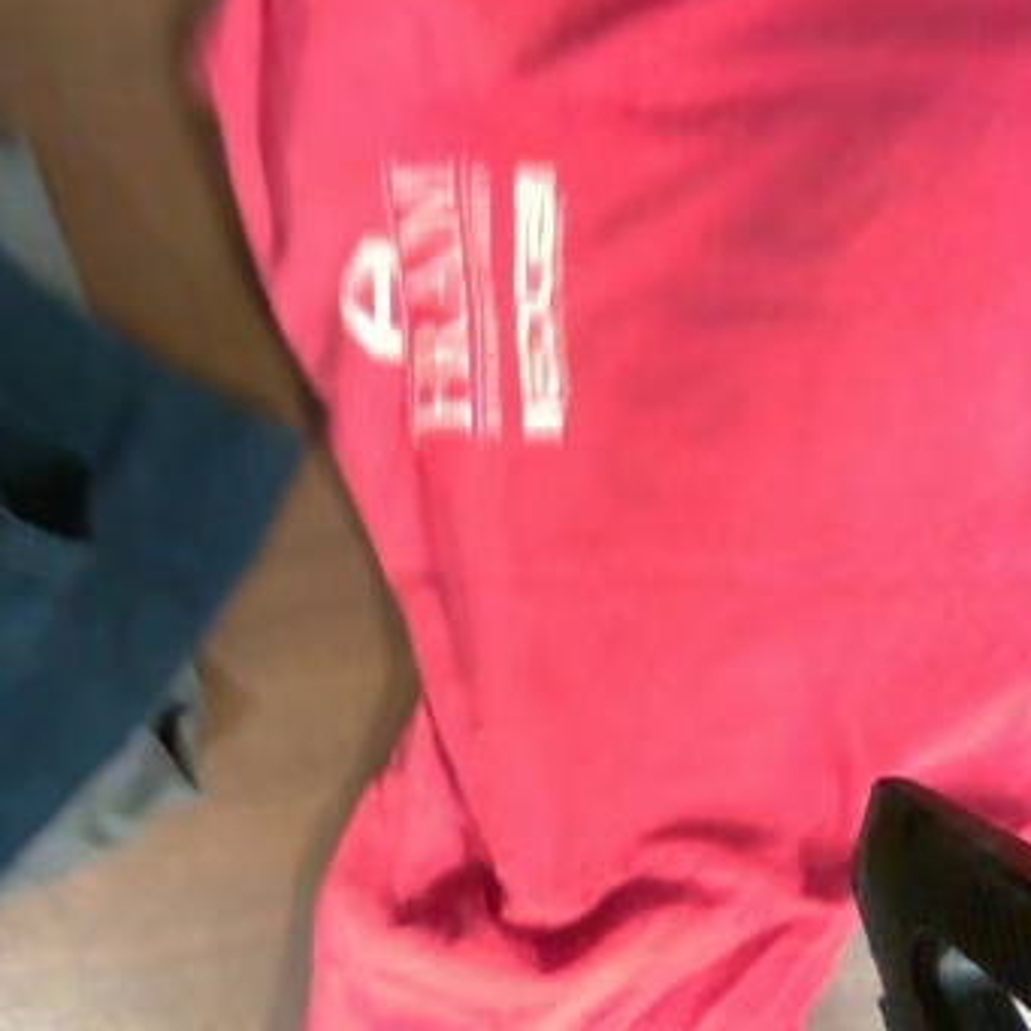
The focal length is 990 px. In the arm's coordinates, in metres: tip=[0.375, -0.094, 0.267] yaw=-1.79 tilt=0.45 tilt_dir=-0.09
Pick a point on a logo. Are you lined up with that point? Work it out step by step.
Logo: pixel (464, 340)
Where the gripper would land: (430, 575)
Error right in the picture ≈ 0.012 m
Error up in the picture ≈ 0.089 m
Picture right, in the arm's axes = (cos(yaw), sin(yaw)) = (cos(-1.79), sin(-1.79)) = (-0.217, -0.976)
Picture up, in the arm's axes = (-sin(yaw), cos(yaw)) = (0.976, -0.217)
Move = error right × picture right + error up × picture up = 0.012 × (-0.217, -0.976) + 0.089 × (0.976, -0.217) = (0.084, -0.031) m
Target = tip + move = (0.375, -0.094) + (0.084, -0.031) = (0.459, -0.125) m
Length of the move = √(0.084² + (-0.031)²) = 0.090 m
Lined up (within 0.02 m)? 0.090 ≥ 0.02, so no
